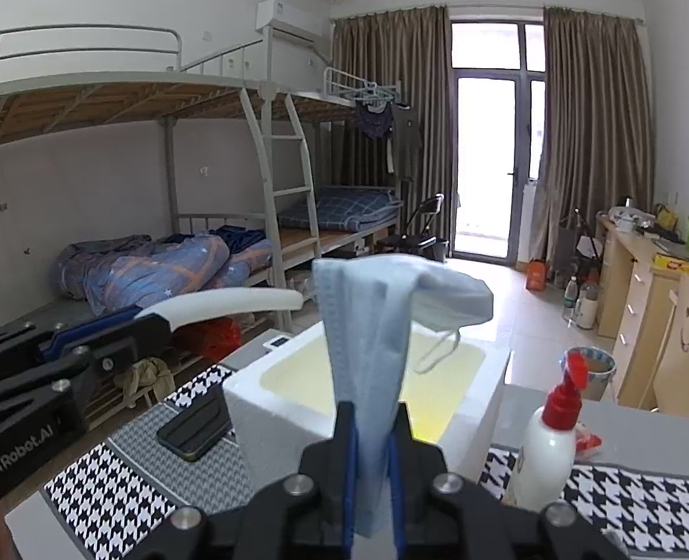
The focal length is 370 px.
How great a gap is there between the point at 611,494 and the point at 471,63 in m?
3.846

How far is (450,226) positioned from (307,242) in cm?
198.4

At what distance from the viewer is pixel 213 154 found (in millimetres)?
2719

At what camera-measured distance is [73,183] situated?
176.2 cm

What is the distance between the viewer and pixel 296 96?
2.039m

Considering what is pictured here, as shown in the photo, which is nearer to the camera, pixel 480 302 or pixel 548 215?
pixel 480 302

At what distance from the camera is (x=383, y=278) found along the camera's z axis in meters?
0.106

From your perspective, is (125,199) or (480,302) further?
(125,199)

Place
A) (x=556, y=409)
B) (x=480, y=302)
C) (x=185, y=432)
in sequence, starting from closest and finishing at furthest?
(x=480, y=302) < (x=556, y=409) < (x=185, y=432)

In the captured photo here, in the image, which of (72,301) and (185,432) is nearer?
(185,432)

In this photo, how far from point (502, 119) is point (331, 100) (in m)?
1.811

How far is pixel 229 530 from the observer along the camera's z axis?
6.0 cm

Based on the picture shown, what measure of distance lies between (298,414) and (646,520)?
0.374 meters

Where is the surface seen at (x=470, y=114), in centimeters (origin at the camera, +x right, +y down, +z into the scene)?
(120.6, -167.5, 327.7)

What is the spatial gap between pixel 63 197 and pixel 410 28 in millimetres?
3380

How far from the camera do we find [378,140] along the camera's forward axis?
3644mm

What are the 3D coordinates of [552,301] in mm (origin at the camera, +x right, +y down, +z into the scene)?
(1637, 143, 2602)

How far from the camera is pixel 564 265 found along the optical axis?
276.5 centimetres

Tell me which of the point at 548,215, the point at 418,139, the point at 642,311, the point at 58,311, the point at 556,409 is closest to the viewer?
the point at 556,409

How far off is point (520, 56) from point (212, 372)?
3.759 metres

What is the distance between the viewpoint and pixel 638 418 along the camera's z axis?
37.1 centimetres

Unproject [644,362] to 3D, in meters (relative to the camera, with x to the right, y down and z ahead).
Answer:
(1.311, 0.330, 1.202)

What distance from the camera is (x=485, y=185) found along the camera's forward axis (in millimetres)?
3407
